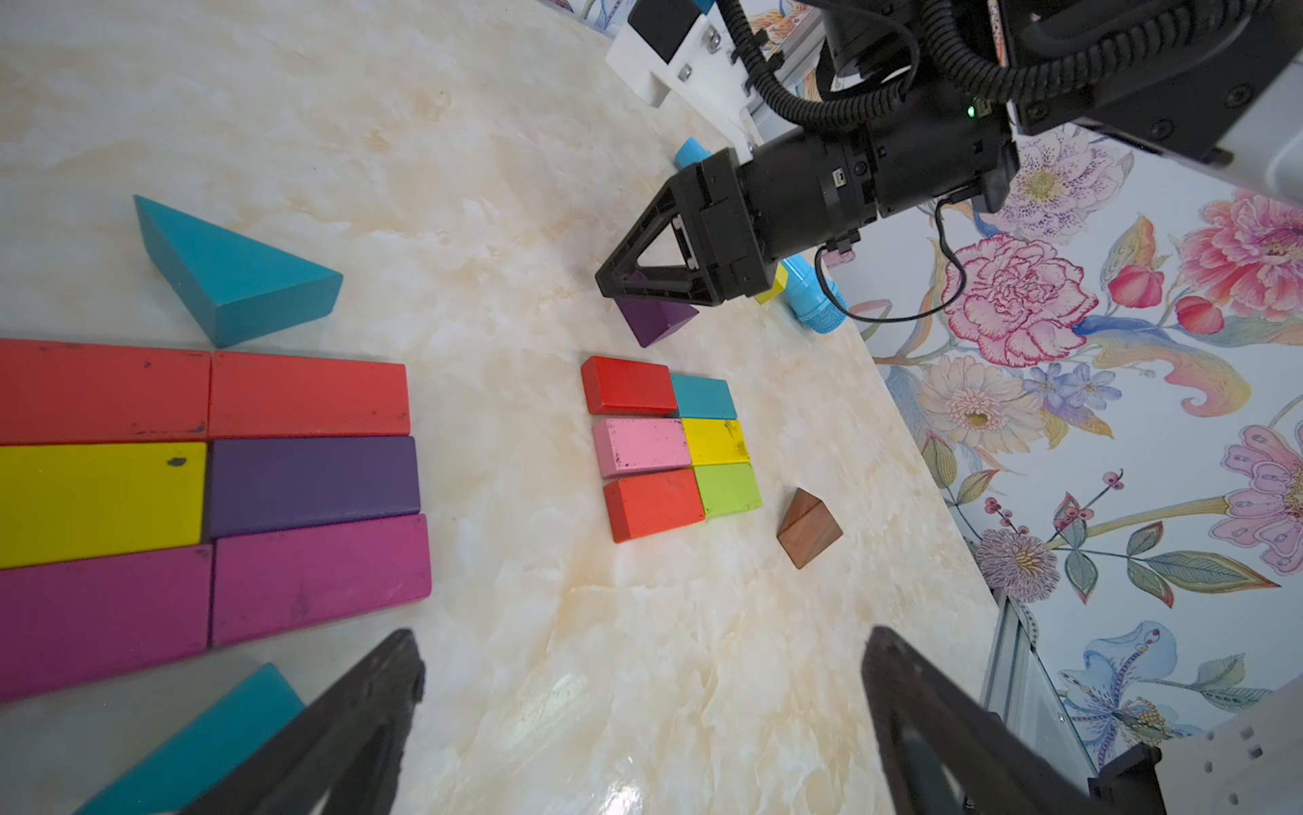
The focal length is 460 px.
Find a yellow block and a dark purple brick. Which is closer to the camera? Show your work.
Yellow block: at (102, 511), depth ≈ 12.5 cm
Dark purple brick: at (278, 482), depth ≈ 15.2 cm
Comparison: 12.5 < 15.2
Answer: yellow block
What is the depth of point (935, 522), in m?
0.532
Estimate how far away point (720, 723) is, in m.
0.243
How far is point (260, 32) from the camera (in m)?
0.224
